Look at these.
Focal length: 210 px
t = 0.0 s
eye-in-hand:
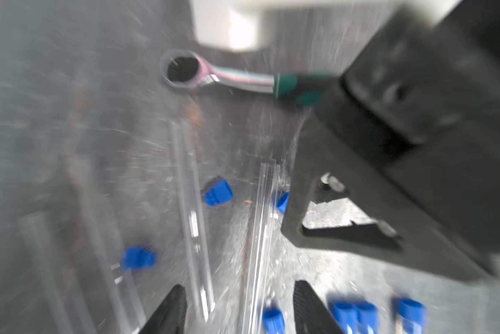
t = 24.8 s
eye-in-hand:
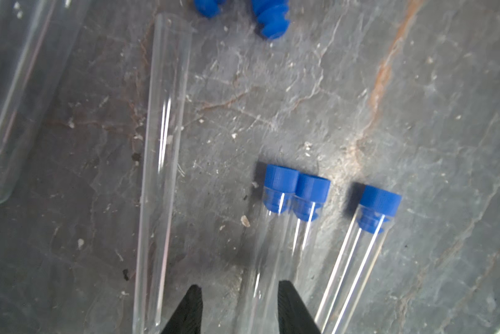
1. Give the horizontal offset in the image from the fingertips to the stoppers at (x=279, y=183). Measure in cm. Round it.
2 cm to the right.
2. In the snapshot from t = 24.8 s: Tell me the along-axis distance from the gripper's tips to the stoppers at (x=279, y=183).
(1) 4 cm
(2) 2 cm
(2)
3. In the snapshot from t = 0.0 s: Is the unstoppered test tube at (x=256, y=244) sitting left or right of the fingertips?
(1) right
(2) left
(1)
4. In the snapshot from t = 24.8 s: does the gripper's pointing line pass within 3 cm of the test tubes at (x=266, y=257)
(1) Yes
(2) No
(1)
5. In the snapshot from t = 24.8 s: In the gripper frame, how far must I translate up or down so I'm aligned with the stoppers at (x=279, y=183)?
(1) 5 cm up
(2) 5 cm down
(1)
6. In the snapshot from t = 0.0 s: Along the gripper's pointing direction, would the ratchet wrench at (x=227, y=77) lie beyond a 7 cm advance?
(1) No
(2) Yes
(2)
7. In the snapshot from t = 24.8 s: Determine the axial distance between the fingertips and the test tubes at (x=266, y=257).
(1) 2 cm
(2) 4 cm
(1)
